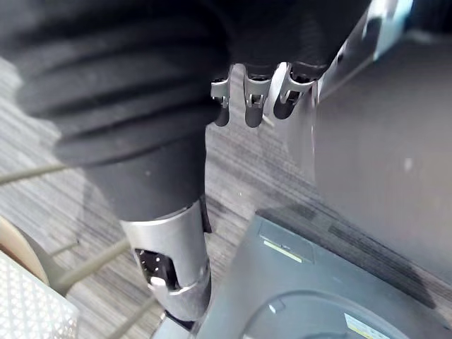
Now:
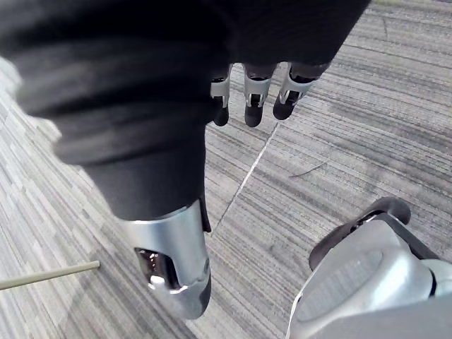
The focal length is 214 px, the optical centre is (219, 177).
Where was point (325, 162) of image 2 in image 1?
hidden
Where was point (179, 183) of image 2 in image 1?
on the gripper
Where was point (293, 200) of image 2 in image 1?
hidden
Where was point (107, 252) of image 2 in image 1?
hidden
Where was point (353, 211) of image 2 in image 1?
hidden
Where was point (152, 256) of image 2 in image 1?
on the gripper
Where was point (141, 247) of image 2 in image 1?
on the gripper
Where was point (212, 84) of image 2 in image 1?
on the gripper
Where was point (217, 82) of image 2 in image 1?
on the gripper
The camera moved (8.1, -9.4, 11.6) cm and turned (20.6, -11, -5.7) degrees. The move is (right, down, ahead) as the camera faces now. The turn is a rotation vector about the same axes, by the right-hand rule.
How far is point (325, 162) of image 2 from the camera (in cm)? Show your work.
Match in image 1: hidden, so can't triangulate
Estimated depth ≈ 44.7 cm
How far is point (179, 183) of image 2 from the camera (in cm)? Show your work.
Match in image 1: it moves with the camera, so can't triangulate
Estimated depth ≈ 6.2 cm
